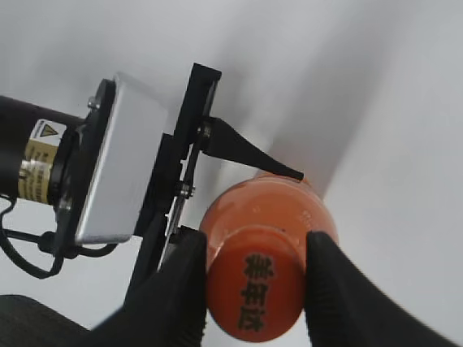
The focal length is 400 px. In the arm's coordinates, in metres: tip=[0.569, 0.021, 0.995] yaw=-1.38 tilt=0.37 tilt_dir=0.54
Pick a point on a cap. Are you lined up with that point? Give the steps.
Cap: pixel (256, 288)
Where the gripper would land: (257, 263)
Offset right in the picture ≈ 0.000 m
Offset up in the picture ≈ -0.003 m
Picture right, in the arm's axes = (cos(yaw), sin(yaw)) = (cos(-1.38), sin(-1.38)) = (0.190, -0.982)
Picture up, in the arm's axes = (-sin(yaw), cos(yaw)) = (0.982, 0.190)
Move = offset right × picture right + offset up × picture up = 0.000 × (0.190, -0.982) + (-0.003) × (0.982, 0.190) = (-0.003, -0.001) m
New position = tip + move = (0.569, 0.021) + (-0.003, -0.001) = (0.566, 0.020) m
Length of the move = √((-0.003)² + (-0.001)²) = 0.003 m
Lined up (within 0.02 m)? 0.003 < 0.02, so yes
